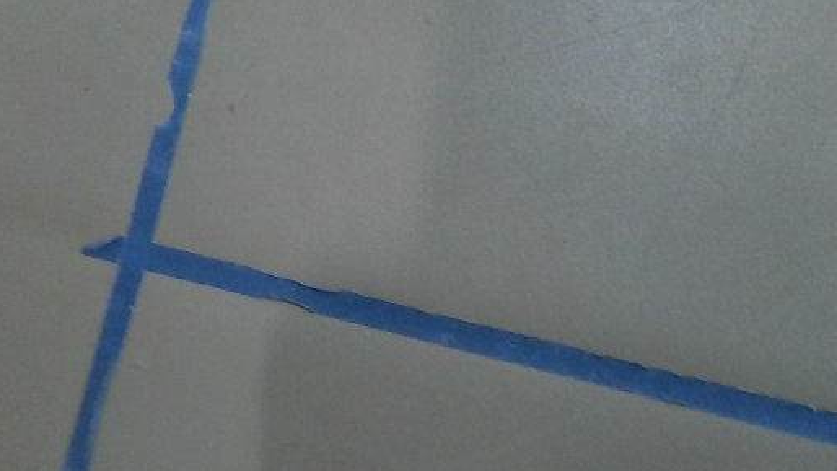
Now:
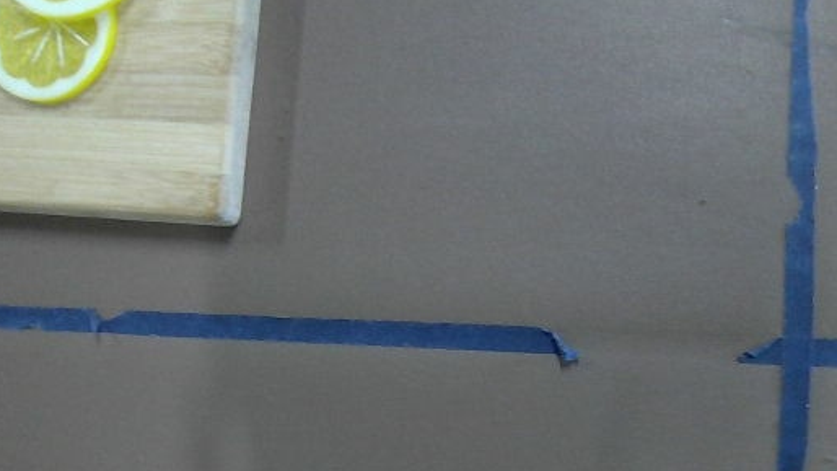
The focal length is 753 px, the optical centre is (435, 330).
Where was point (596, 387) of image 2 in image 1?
out of view
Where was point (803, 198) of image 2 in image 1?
[176, 103]
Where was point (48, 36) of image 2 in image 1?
out of view
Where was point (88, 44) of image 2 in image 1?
out of view
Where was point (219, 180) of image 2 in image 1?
out of view
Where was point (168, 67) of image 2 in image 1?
out of view
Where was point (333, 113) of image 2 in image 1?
out of view
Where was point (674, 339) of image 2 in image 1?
[29, 219]
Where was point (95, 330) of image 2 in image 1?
out of view
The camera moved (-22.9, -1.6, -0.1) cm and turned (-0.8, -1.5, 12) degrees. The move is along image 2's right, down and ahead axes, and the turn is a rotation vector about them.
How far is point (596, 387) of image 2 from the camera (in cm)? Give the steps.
Match in image 1: out of view, so can't triangulate
Depth ≈ 27.5 cm
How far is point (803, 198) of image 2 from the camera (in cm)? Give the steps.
Match in image 1: (176, 103)
Lens distortion: small
With the camera's turn undone = (176, 103) rotated by (0.8, 1.5, -12) degrees = (155, 150)
Disparity in x = 155 - 803 = -648 px
Pixels from centre = 155 - 435 = -280 px
Depth = (focal length * move right - pixels from centre * move ahead) / disparity = (753 * (-22.9) - (-280) * (-0.1)) / (-648) = (-17243.7 - 28) / (-648) = -17271.7 / (-648) = 26.7 cm
